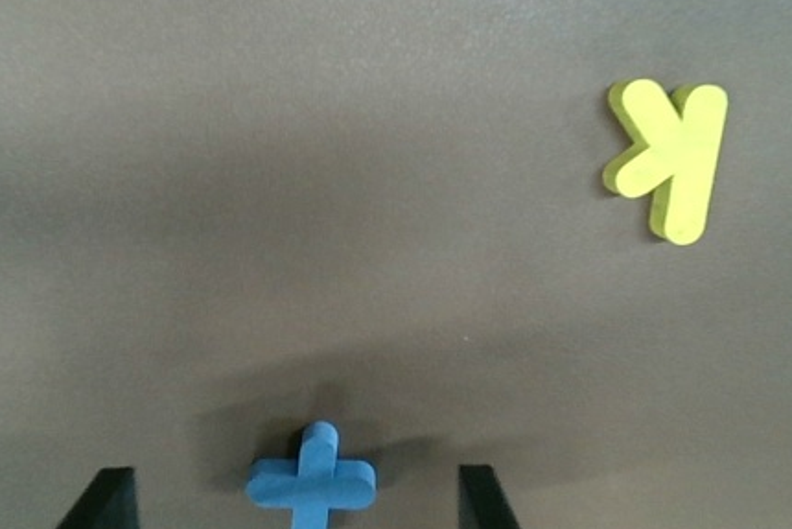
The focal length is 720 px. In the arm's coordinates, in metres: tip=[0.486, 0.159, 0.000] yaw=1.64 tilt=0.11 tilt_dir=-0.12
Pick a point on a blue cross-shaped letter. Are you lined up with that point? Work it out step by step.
Blue cross-shaped letter: at (315, 483)
Spot straight below the gripper: (296, 491)
Offset right in the picture ~ 0.004 m
Offset up in the picture ~ 0.002 m
Picture right, in the arm's axes = (cos(yaw), sin(yaw)) = (cos(1.64), sin(1.64)) = (-0.069, 0.998)
Picture up, in the arm's axes = (-sin(yaw), cos(yaw)) = (-0.998, -0.069)
Move = offset right * picture right + offset up * picture up = 0.004 * (-0.069, 0.998) + 0.002 * (-0.998, -0.069) = (-0.002, 0.004) m
New position = tip + move = (0.486, 0.159) + (-0.002, 0.004) = (0.484, 0.163) m
Length of the move = sqrt((-0.002)**2 + 0.004**2) = 0.004 m
Lined up (within 0.02 m)? 0.004 < 0.02, so yes
